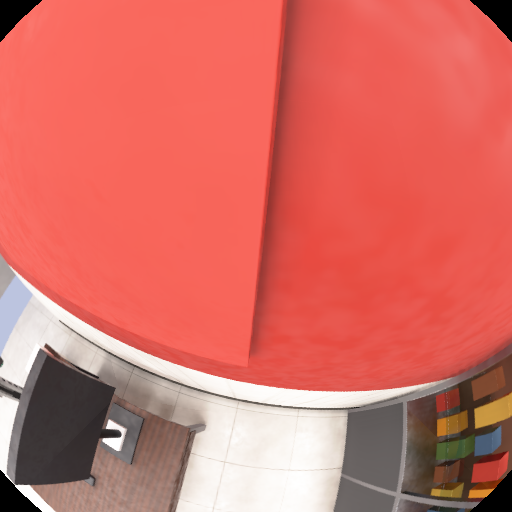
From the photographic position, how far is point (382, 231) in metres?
0.147

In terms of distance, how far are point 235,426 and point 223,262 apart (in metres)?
2.049

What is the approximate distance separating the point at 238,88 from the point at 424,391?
1.519m

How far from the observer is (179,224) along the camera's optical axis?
0.139m

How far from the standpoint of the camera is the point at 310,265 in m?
0.190

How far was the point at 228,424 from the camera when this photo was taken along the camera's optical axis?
4.675 feet

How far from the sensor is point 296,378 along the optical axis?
542 mm

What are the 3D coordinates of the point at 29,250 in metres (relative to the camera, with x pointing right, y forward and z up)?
(-0.584, 0.277, 0.014)

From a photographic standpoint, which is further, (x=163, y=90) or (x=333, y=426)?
(x=333, y=426)

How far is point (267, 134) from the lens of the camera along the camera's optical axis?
87 mm

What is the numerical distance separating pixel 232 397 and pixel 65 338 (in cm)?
239.7

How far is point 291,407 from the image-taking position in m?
1.517

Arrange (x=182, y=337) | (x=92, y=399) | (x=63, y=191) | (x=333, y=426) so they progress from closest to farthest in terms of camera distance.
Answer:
(x=63, y=191), (x=182, y=337), (x=92, y=399), (x=333, y=426)

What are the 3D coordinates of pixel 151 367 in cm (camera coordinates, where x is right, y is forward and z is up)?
(-80.9, 124.3, -86.3)

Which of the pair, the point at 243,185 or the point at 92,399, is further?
the point at 92,399

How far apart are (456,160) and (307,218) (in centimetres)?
13.8

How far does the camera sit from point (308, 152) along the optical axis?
11.8cm

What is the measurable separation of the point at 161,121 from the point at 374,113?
0.420ft

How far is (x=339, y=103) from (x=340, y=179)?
54 millimetres

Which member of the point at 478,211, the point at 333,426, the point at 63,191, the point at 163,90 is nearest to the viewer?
the point at 163,90

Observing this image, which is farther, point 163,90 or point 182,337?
point 182,337

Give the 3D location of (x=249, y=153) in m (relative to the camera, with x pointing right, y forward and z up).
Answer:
(-0.003, 0.096, 0.054)

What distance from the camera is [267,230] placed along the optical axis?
170 millimetres
